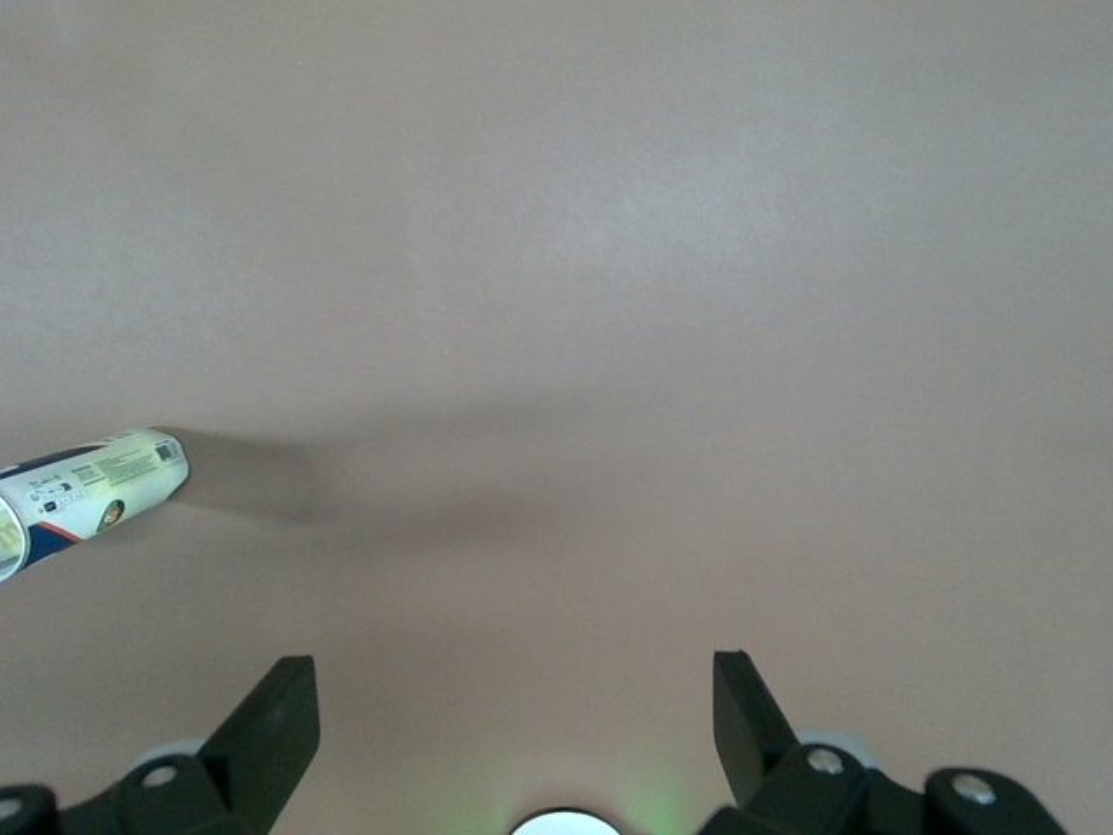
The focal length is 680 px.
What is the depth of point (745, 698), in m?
0.127
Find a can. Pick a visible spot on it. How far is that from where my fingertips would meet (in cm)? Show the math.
Where the fingertips would meet: at (516, 665), depth ≈ 16.4 cm
Can: at (87, 491), depth ≈ 51.4 cm
Forward = object depth − fingertip depth = 51.4 − 16.4 = 35.0 cm
Right of the fingertips ≈ -35.4 cm
Down from the fingertips ≈ -0.5 cm
Total distance = √(forward² + right² + down²) = √(35.0² + (-35.4)² + (-0.5)²) = 49.8 cm
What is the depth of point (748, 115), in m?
0.584
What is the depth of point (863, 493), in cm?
64.4
